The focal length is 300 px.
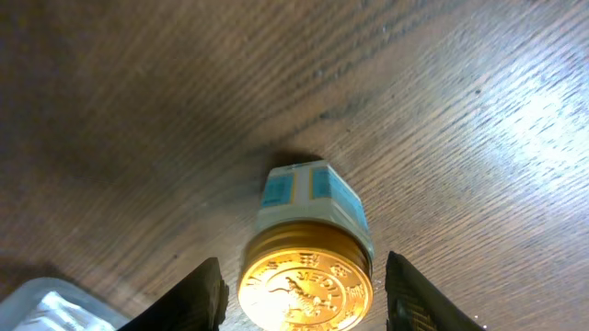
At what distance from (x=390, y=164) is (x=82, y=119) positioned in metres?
0.126

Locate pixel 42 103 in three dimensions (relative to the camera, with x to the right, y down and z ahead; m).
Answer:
(-0.100, -0.024, 0.118)

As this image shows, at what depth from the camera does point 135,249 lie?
14.9 centimetres

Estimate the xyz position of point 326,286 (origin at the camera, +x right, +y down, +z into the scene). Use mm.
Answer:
(10, 36, 89)

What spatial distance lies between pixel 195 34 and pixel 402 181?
0.321ft

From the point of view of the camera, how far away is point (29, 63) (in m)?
0.112

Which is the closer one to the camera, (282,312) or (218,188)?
(282,312)

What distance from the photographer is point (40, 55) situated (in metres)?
0.110

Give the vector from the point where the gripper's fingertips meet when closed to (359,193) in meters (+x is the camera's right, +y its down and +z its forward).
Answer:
(0.029, -0.022, 0.033)

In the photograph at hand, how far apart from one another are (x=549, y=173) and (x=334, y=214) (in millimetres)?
93

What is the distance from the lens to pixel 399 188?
0.412 feet

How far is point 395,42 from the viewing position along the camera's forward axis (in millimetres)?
102

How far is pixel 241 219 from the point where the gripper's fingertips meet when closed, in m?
0.049

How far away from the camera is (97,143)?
0.408 ft

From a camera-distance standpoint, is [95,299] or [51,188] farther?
[95,299]

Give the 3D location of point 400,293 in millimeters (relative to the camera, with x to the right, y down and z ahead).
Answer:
(29, 35, 80)

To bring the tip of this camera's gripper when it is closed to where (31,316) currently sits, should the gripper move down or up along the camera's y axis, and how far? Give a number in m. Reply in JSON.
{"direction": "down", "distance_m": 0.035}

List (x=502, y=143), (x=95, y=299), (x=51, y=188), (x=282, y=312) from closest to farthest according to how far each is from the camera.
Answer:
(x=282, y=312) < (x=502, y=143) < (x=51, y=188) < (x=95, y=299)

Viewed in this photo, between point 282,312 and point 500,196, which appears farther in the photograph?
point 500,196

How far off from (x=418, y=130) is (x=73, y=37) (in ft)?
0.432

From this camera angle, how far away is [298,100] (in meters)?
0.112

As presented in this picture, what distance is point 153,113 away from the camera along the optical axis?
11.7 cm

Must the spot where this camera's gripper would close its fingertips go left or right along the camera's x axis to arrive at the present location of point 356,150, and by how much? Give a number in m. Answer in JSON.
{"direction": "right", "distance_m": 0.026}

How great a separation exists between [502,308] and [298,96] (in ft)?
0.496

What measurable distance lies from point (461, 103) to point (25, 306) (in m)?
0.212

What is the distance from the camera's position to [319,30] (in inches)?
3.99

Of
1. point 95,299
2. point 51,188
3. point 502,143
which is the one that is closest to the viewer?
point 502,143
